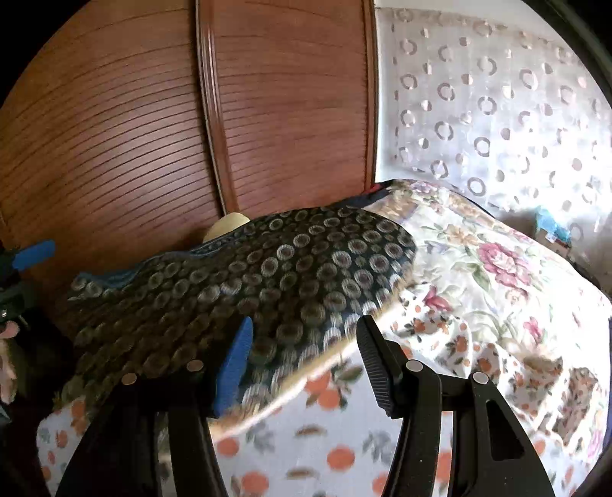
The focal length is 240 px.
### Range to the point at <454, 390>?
2.4 inches

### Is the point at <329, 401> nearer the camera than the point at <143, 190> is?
yep

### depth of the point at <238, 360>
3.4 inches

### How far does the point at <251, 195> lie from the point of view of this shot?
27.2 inches

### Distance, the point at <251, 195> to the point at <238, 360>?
26.1 inches

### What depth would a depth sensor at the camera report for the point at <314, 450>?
4.9 inches

